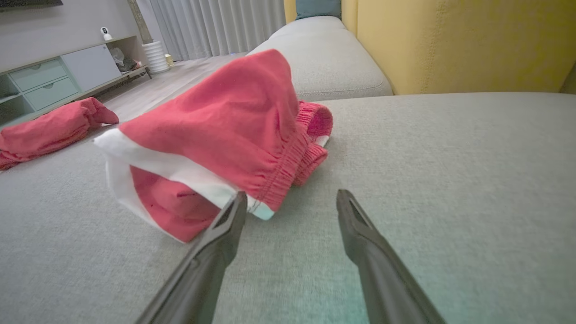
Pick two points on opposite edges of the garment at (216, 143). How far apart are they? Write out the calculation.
Physical size: about 9.9 cm
Opposite edges: (187, 90), (258, 217)
Size in pixels = sqrt((258 - 187)^2 + (217 - 90)^2) = 145 px
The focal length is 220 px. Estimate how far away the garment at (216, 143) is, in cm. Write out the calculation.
Depth = focal length * physical size / size in pixels = 220 * 9.9 / 145 = 15.0 cm
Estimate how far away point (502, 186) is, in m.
0.171
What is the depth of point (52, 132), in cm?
36.0
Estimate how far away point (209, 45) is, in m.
3.454
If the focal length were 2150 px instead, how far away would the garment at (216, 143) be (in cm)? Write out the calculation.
Depth = focal length * physical size / size in pixels = 2150 * 9.9 / 145 = 146.8 cm
